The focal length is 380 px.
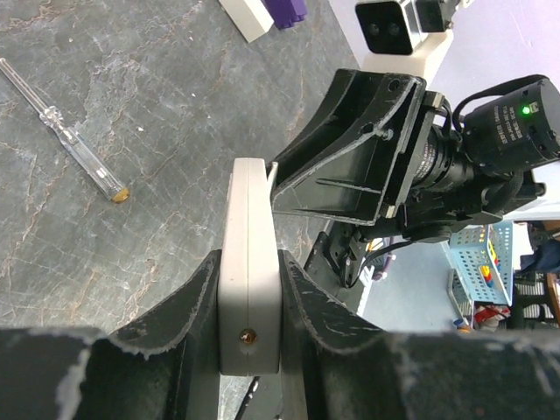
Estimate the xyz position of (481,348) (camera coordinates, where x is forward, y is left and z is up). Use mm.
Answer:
(34, -18, -12)

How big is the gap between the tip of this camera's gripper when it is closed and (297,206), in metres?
0.10

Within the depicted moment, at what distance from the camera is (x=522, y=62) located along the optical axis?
1.993 feet

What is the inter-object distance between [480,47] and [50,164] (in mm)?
641

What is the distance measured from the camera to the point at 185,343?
6.4cm

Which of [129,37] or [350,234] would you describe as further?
[350,234]

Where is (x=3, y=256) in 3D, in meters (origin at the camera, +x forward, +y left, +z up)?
(0.201, 0.155, -0.026)

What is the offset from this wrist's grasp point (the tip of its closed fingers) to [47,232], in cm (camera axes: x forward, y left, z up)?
(7.2, 13.0, 0.5)

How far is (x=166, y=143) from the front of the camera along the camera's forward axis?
0.30 metres

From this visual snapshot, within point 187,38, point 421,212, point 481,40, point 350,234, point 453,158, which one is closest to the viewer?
point 453,158

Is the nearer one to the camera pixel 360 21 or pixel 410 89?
pixel 410 89

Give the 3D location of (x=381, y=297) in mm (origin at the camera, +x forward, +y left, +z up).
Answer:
(570, -150, -129)

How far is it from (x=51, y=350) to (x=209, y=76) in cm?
36.1

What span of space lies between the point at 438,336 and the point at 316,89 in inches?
20.57

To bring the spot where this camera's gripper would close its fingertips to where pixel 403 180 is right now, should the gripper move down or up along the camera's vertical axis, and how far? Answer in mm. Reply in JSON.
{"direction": "up", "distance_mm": 39}

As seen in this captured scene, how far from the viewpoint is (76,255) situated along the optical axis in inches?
9.16

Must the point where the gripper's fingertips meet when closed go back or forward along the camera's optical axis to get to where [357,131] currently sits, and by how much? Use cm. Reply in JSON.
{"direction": "forward", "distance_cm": 8.9}

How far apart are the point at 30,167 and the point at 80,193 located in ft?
0.11

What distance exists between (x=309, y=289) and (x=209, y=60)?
0.32 metres

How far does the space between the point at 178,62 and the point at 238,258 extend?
266 millimetres

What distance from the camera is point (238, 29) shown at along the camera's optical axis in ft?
1.34

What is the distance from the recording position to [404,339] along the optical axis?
3.4cm

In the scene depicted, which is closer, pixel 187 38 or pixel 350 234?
pixel 187 38

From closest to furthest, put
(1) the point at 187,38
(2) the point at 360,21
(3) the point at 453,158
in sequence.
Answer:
(2) the point at 360,21 → (3) the point at 453,158 → (1) the point at 187,38

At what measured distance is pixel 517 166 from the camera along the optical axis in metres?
0.29

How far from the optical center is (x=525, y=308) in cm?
352.2

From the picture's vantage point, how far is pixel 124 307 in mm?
253
